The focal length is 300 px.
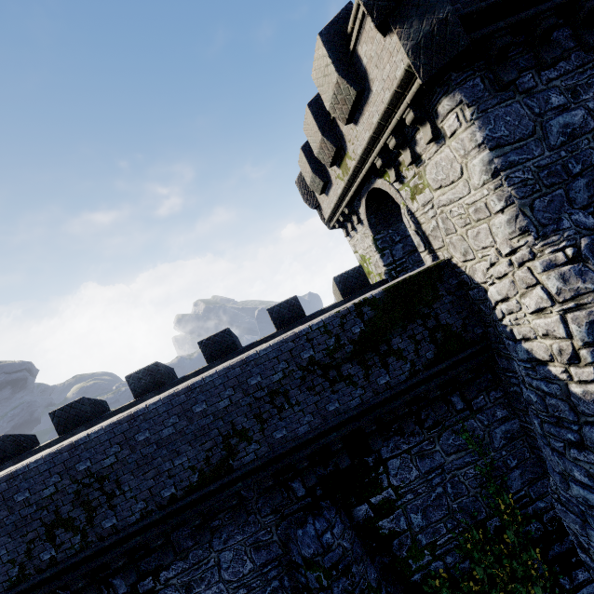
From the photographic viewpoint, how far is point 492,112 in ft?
18.7

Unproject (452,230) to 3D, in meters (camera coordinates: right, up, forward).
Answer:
(3.94, 1.69, 7.58)

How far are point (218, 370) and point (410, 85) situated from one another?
7.77 meters

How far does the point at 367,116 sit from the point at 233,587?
12.8 m

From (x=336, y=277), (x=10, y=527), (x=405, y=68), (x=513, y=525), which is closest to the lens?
(x=405, y=68)

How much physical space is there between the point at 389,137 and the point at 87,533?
481 inches

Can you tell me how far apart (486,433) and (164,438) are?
8.71 meters

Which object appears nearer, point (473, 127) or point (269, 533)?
point (473, 127)

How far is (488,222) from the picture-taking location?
21.0 feet

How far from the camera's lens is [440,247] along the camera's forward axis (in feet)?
27.3

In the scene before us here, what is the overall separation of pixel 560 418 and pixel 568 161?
517cm

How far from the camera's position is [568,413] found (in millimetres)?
5899

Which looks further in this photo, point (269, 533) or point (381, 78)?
point (269, 533)

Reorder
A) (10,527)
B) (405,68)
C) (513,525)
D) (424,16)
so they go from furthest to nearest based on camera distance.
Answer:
1. (513,525)
2. (10,527)
3. (405,68)
4. (424,16)

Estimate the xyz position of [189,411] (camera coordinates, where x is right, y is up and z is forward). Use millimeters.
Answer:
(-2684, -2871, 7428)

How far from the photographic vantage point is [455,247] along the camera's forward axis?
7.73 meters

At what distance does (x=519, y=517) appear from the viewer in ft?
27.2

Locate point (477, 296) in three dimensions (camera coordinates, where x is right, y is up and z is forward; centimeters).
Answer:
(472, 1, 780)

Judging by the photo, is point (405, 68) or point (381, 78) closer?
point (405, 68)

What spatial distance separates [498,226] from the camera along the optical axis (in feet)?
20.3

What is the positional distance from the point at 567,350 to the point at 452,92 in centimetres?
541

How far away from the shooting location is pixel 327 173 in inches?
489

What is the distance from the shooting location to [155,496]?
724 cm
